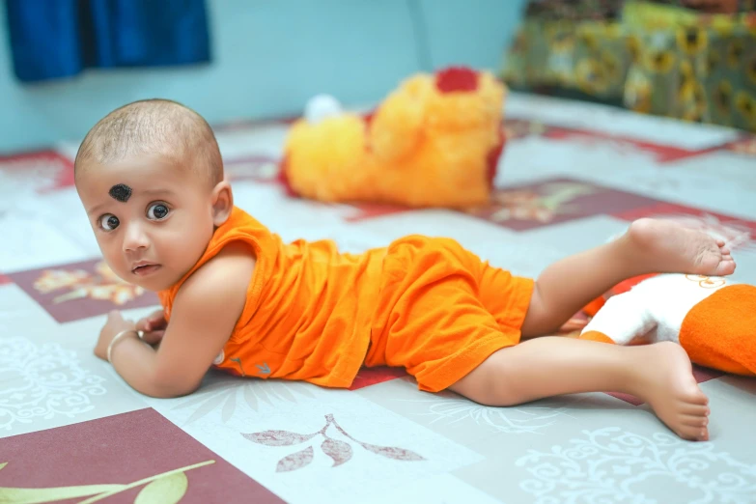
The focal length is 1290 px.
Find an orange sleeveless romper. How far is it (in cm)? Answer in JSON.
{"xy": [364, 309], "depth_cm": 122.1}
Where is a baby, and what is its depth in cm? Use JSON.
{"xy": [350, 293], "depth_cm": 122.6}
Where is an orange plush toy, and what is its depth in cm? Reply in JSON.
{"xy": [403, 145], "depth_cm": 181.1}
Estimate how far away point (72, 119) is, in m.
2.42
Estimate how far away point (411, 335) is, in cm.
120.6
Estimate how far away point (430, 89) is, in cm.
182.5
